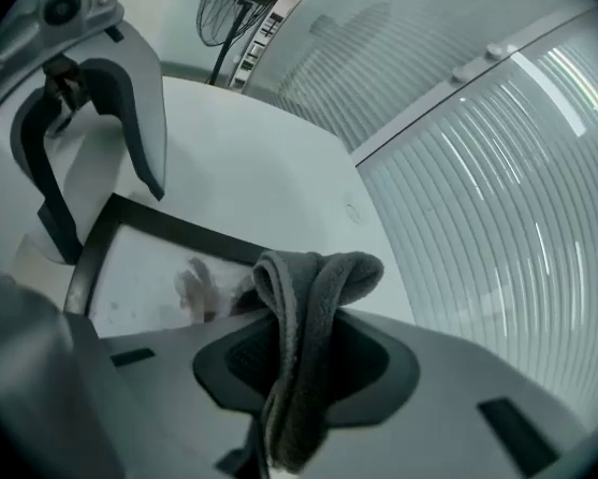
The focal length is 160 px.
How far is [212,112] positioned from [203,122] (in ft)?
0.098

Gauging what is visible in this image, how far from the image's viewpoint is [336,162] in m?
0.278

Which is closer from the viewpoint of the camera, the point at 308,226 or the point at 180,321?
the point at 180,321

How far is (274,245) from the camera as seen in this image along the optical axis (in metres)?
0.147

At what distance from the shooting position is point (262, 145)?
0.187m

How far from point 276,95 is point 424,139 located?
2.018 ft

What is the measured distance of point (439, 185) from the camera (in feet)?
0.677

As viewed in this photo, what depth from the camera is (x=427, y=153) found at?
210 millimetres

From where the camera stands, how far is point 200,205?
0.120m

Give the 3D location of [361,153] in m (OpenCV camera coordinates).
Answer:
(0.132, -0.183, 0.302)

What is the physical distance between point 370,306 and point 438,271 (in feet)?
0.501

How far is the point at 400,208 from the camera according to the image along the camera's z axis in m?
0.267

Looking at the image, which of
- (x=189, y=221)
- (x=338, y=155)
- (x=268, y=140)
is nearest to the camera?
(x=189, y=221)

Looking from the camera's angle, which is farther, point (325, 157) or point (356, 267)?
point (325, 157)

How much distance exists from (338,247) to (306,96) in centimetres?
51.2

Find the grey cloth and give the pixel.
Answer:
[320,275]

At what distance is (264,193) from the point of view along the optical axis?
0.161 metres

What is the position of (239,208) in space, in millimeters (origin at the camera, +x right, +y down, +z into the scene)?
(-53, -27, 140)
